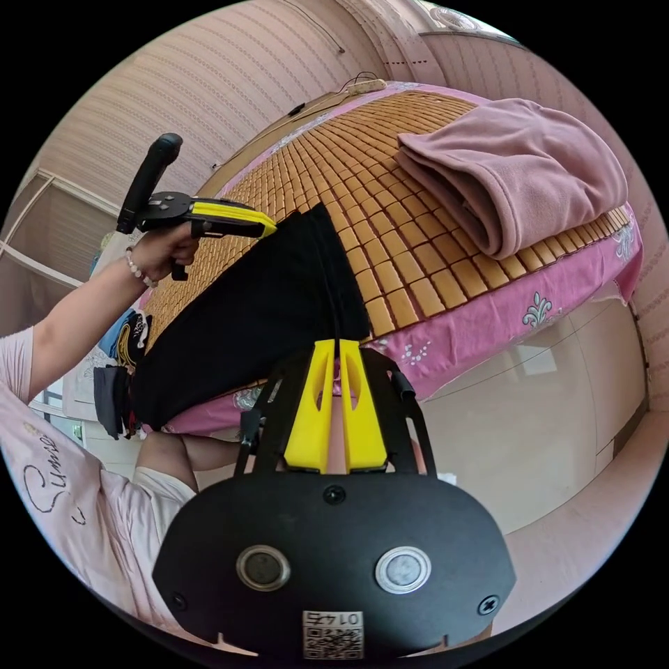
Checking: how far is the surface at (260, 493) from the surface at (300, 413)? Round it. Reply in plain English.
Answer: Just about 0.03 metres.
How far into the scene is the surface at (429, 211), counting from the camera? Round it. Reply in plain English.
Answer: 0.17 metres from the camera.
Seen from the camera, which is farther off, the surface at (408, 279) or the surface at (207, 270)? Reply in plain English.
Answer: The more distant is the surface at (207, 270).
